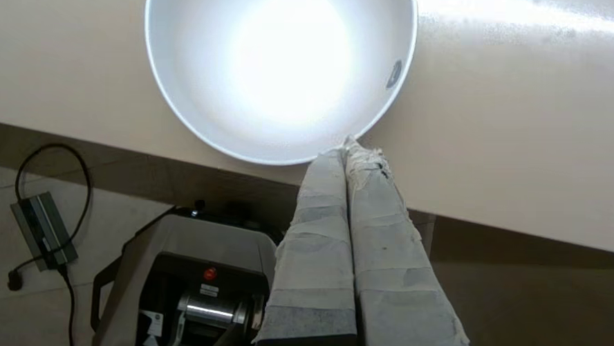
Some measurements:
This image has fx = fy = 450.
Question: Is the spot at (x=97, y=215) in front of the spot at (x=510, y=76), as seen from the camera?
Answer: no

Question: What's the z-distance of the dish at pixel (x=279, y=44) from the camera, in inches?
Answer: Somewhere near 9.1 inches.

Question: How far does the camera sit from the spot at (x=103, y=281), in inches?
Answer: Approximately 43.2 inches.

